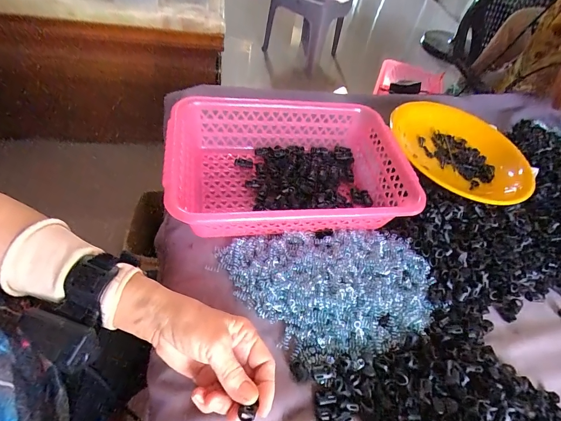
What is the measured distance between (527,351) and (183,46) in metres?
0.932

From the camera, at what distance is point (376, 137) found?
49.7 centimetres

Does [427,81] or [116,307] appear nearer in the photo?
[116,307]

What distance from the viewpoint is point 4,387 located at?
260mm

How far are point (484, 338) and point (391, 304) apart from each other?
118 mm

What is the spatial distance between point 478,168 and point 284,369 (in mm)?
475

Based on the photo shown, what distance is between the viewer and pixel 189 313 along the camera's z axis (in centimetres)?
28.5

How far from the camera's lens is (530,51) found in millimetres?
811

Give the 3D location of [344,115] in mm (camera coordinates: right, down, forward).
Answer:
(100, -147, 508)

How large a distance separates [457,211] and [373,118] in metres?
0.179

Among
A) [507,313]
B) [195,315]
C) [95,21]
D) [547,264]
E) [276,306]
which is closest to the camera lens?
[195,315]

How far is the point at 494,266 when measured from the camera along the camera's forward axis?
41.5cm

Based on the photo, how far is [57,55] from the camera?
2.652ft

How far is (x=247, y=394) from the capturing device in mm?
265

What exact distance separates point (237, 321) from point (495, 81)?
3.780 feet

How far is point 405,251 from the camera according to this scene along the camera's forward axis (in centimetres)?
41.0

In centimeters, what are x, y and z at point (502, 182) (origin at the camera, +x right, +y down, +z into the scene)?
(35.4, -4.4, 51.8)

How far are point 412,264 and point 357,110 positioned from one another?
0.245m

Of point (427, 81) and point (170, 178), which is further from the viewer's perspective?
point (427, 81)

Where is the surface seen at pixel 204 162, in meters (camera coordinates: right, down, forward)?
(-0.111, -0.071, 0.481)

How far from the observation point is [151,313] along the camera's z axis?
0.942 ft

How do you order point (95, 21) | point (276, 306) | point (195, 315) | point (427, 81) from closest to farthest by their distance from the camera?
point (195, 315), point (276, 306), point (95, 21), point (427, 81)

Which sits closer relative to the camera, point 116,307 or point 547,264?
point 116,307
